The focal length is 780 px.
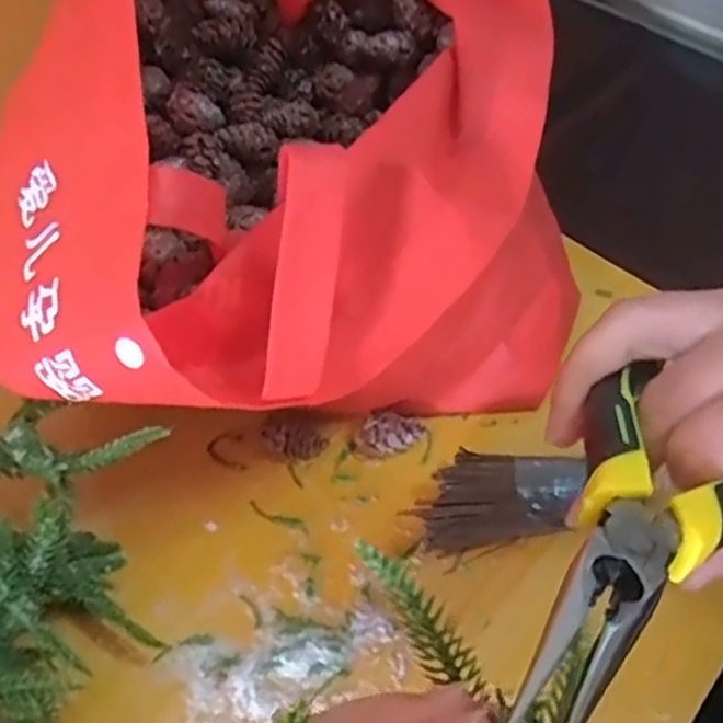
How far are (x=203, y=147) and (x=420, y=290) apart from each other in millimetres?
164

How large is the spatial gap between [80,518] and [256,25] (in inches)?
12.06

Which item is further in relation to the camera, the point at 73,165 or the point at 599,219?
the point at 599,219

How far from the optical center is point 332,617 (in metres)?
0.374

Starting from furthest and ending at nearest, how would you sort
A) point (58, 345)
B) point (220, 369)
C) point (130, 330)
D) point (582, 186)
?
1. point (582, 186)
2. point (220, 369)
3. point (58, 345)
4. point (130, 330)

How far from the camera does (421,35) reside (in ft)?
1.552

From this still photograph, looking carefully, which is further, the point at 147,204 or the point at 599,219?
the point at 599,219

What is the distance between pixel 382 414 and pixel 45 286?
17.7 centimetres

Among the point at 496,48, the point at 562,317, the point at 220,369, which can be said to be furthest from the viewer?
the point at 562,317

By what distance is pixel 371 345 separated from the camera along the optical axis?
1.106 ft

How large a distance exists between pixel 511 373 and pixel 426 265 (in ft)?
0.359

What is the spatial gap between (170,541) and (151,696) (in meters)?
0.070

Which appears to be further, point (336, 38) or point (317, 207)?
point (336, 38)

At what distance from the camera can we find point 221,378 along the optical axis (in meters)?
0.342

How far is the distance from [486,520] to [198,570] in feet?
0.459

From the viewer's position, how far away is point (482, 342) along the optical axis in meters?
0.407

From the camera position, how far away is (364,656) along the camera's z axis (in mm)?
364

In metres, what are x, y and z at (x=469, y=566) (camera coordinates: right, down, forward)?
(0.053, 0.100, 0.384)

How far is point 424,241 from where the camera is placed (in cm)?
33.9

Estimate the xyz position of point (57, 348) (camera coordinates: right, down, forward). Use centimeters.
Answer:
(-11.2, -0.5, 30.5)

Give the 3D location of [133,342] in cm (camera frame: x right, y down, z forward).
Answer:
(-7.8, -0.7, 27.9)

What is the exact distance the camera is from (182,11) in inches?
18.69

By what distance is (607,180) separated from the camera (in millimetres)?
934
